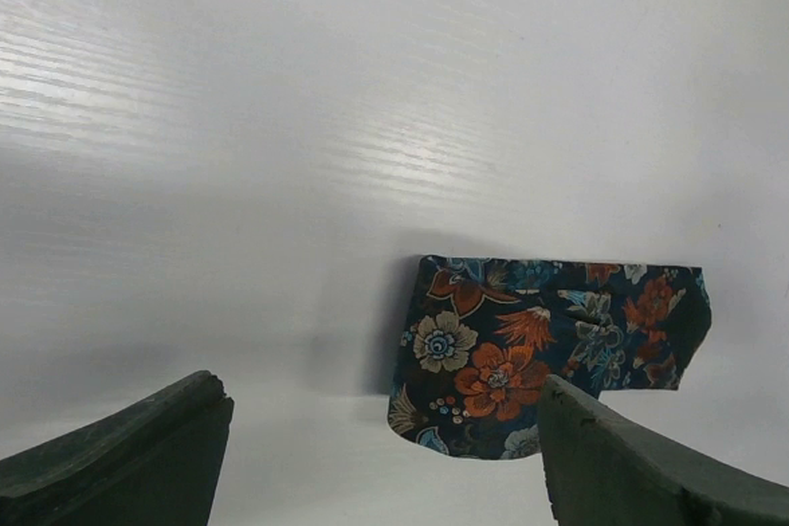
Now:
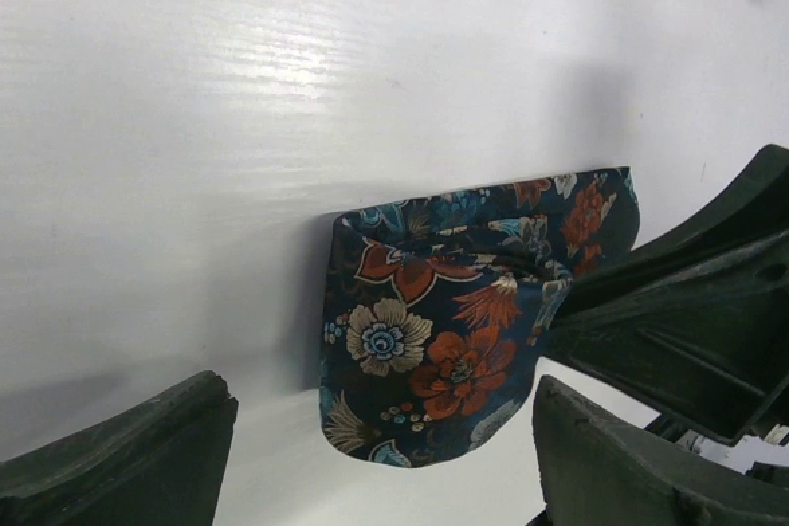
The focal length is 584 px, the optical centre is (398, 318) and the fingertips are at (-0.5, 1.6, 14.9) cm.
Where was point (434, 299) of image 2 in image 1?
[481, 314]
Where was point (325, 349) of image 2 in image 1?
[399, 353]
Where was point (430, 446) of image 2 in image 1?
[466, 439]
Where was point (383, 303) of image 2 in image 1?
[442, 315]
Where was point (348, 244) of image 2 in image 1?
[426, 271]
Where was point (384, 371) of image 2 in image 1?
[437, 368]
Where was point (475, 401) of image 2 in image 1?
[509, 409]
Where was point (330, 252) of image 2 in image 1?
[416, 281]
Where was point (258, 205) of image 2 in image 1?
[369, 238]
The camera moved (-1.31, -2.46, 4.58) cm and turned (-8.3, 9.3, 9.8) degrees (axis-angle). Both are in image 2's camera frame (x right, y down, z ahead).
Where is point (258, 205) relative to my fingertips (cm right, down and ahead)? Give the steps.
In image 1: (369, 238)
Lens distortion: small
With the camera's turn undone = (369, 238) rotated by (8.3, -9.3, -9.8) degrees = (249, 162)
Shift in y = 162 - 205 = -43 px
Pixels from centre = 162 - 318 = -156 px
Depth = (focal length · move down - pixels from centre · move ahead) / shift = (584 · (-2.46) - (-156) · 4.58) / (-43) = (-1436.64 - (-714.48)) / (-43) = -722.16 / (-43) = 16.8 cm
Right of the camera = (x - centre x) · depth / focal length = (258 - 398) · 16.8 / 584 = -4.0 cm
Down from the camera = (y - centre y) · depth / focal length = (205 - 318) · 16.8 / 584 = -3.3 cm
Offset = (right, down, depth) - fingertips = (-4.0, -3.3, 16.8) - (-0.5, 1.6, 14.9) = (-3.5, -4.9, 1.9) cm
Between the fingers? no
